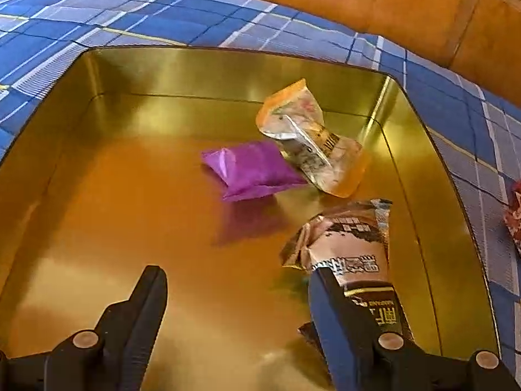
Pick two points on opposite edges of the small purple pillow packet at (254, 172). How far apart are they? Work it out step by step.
Real size ~ 3.6 cm
Edges: (248, 142), (259, 198)
Apparent size = sqrt((259 - 248)**2 + (198 - 142)**2) = 57 px
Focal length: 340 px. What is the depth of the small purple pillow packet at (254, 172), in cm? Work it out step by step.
Distance = focal length * real size / apparent size = 340 * 3.6 / 57 = 21.5 cm
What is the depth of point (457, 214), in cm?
17.4
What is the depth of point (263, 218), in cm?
22.4
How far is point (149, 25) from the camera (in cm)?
39.9
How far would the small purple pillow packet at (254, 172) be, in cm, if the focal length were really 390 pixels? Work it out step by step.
Distance = focal length * real size / apparent size = 390 * 3.6 / 57 = 24.6 cm
